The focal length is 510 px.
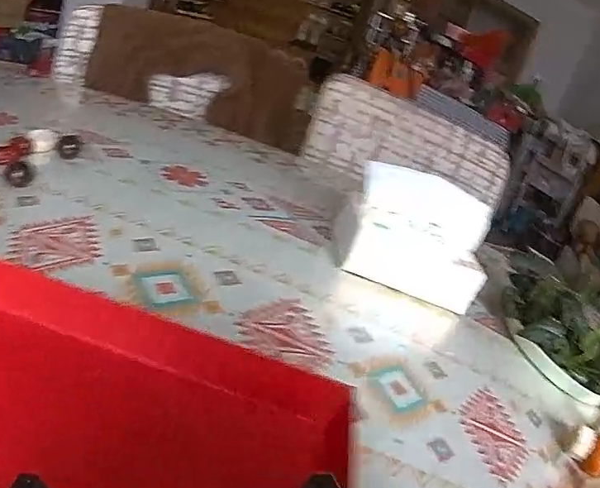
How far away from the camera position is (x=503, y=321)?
1.781 feet

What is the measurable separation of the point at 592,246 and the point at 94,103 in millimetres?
3547

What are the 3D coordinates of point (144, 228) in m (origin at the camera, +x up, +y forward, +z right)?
(0.015, 0.409, -0.128)

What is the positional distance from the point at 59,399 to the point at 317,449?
0.477 feet

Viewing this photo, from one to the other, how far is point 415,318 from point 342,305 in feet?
0.266

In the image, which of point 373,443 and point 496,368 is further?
point 496,368

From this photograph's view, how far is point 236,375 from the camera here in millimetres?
275

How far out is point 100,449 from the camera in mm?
213

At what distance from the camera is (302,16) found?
11.686ft

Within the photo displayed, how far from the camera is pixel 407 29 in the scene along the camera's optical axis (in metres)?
2.733

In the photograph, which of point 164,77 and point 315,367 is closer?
point 315,367

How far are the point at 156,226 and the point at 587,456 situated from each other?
423 millimetres

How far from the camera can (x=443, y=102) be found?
278.3 cm

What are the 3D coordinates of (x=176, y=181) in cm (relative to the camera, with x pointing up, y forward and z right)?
(6.6, 51.3, -12.4)

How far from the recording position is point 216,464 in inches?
9.21

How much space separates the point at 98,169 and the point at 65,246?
0.517ft

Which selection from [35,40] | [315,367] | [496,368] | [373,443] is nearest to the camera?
[373,443]

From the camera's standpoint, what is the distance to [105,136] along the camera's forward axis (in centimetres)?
56.2

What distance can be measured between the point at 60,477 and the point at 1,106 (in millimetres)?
547

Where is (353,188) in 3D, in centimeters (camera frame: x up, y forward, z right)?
(7.9, 71.3, 7.6)

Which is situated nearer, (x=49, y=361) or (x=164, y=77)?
(x=49, y=361)

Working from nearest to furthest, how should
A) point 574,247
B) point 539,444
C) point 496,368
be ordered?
1. point 539,444
2. point 496,368
3. point 574,247

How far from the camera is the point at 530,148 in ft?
12.318
